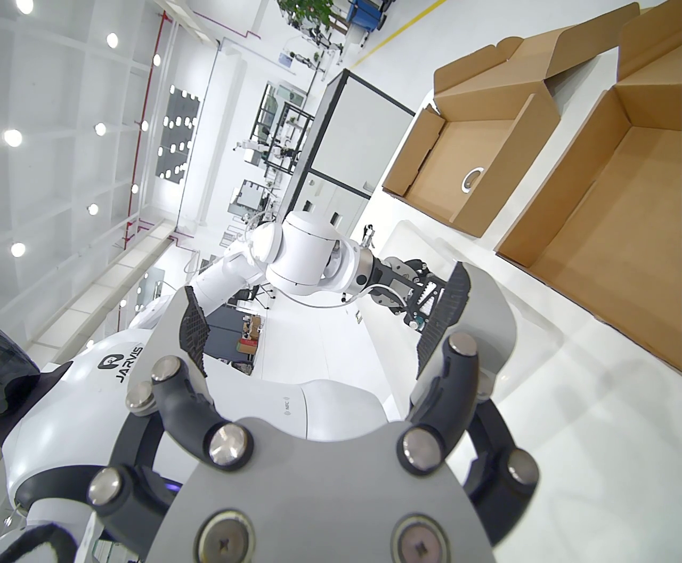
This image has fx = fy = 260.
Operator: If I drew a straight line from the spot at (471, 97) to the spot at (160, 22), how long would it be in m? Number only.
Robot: 6.58
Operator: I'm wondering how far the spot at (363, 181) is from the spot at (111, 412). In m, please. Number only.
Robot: 1.09
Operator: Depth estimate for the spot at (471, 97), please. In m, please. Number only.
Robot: 0.47
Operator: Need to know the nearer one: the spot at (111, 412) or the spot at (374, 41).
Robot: spot at (111, 412)
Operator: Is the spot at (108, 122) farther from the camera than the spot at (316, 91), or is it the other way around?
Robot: spot at (316, 91)
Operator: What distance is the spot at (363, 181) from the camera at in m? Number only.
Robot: 1.13
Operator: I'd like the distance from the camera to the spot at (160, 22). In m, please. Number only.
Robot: 4.26
